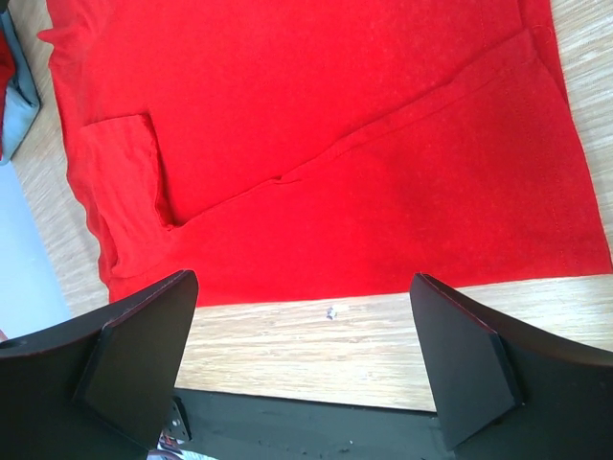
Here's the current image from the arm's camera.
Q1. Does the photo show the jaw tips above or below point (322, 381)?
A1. In the photo, the jaw tips are above point (322, 381).

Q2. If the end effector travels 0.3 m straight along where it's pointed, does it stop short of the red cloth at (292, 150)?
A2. No

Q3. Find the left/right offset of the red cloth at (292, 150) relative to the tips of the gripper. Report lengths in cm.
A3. Around 1.1 cm left.

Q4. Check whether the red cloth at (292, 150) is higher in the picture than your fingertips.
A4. Yes.

